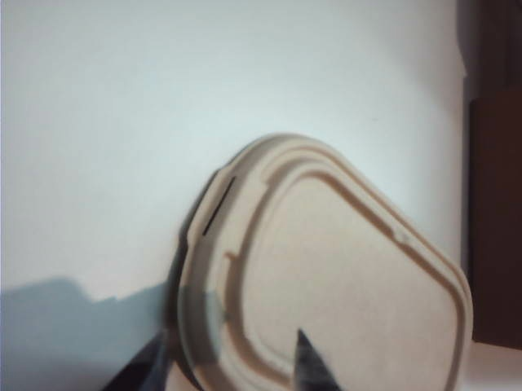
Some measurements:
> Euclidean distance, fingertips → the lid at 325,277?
76 millimeters
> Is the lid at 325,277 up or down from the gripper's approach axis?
down
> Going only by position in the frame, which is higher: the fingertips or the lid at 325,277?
the lid at 325,277
